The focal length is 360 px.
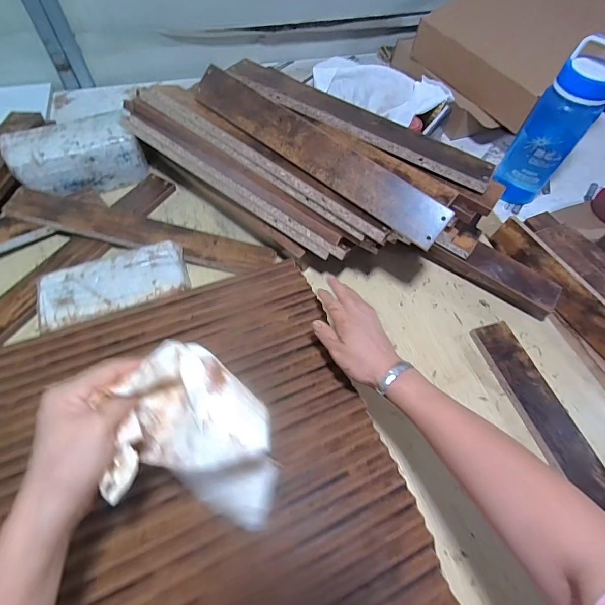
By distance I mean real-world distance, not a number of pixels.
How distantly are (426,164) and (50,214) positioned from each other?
2.069 ft

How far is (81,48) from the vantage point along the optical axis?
854 mm

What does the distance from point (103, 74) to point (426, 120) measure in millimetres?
803

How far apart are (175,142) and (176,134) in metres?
0.014

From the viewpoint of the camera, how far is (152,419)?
0.338 metres

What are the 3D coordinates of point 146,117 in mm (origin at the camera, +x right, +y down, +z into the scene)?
(-276, -327, 633)

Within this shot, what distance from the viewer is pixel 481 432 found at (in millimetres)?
330

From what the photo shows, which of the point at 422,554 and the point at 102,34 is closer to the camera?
the point at 422,554

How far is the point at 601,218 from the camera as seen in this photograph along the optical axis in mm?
786

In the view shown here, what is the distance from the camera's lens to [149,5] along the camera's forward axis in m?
0.836

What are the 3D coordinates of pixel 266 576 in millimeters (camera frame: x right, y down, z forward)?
(-38, 289, 378)

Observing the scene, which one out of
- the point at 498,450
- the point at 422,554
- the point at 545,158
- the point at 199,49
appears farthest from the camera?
the point at 199,49

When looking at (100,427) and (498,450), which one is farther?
(498,450)

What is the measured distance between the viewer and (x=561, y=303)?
0.633 metres

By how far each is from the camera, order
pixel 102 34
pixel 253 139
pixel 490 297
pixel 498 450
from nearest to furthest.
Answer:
pixel 498 450 < pixel 253 139 < pixel 490 297 < pixel 102 34

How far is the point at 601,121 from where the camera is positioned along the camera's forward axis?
103.3 centimetres

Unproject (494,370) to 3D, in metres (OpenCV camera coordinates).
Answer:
(0.298, 0.105, 0.556)

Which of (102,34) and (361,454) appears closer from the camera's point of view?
(361,454)

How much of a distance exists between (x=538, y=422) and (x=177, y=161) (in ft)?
2.362

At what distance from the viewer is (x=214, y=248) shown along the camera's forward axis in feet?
2.069

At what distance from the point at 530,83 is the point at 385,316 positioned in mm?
636

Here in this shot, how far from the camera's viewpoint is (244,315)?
20.67 inches

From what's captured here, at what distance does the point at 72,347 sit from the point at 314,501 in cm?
37.3
